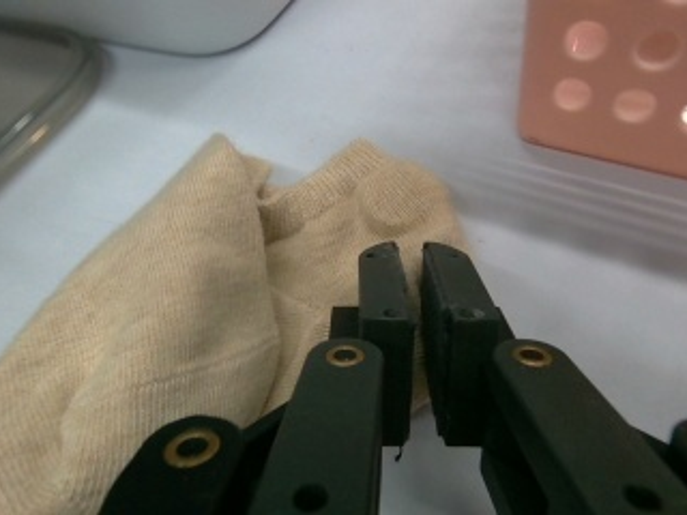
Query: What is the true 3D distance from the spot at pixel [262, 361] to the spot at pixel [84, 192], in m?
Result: 0.107 m
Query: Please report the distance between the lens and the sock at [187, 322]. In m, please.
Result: 0.090 m
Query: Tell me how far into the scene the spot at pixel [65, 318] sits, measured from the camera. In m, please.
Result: 0.103 m
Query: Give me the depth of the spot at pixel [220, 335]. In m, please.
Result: 0.093 m
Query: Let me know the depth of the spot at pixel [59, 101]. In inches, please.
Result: 7.3 in
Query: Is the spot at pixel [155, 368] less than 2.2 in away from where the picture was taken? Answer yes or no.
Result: no
